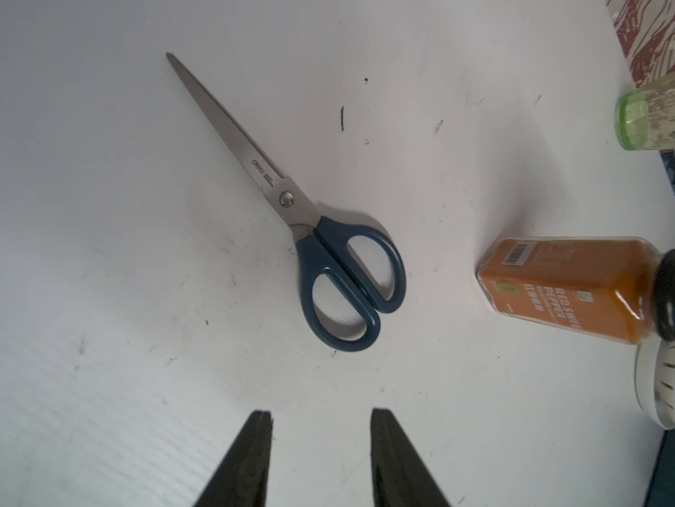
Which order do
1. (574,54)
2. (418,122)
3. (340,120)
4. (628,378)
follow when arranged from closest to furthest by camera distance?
(340,120)
(418,122)
(574,54)
(628,378)

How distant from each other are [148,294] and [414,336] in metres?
0.159

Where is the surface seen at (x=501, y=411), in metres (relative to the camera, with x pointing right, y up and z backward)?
(0.130, -0.117, -0.253)

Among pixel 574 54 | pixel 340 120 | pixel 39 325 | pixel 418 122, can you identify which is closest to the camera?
pixel 39 325

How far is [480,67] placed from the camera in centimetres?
22.9

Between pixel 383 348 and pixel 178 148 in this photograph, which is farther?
pixel 383 348

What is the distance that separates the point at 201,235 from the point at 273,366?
7.4cm

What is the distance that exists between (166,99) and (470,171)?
0.199m

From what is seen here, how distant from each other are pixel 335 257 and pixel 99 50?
0.138 m

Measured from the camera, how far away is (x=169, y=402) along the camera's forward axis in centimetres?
14.0

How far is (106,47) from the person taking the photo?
12.4cm

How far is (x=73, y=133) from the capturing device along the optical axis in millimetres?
120

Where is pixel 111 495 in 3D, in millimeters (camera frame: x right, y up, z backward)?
(-99, -99, -130)

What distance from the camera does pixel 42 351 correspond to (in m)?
0.118

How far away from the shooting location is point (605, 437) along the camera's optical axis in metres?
0.334

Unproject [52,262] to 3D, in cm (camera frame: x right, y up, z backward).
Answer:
(-11.5, -0.3, -11.8)

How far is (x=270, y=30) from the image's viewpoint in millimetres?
156

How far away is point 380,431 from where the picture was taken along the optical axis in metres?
0.085

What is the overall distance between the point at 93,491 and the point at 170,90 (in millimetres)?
168

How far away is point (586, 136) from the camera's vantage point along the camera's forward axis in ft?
0.985

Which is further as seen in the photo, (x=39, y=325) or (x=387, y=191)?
(x=387, y=191)

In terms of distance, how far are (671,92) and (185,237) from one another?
413mm
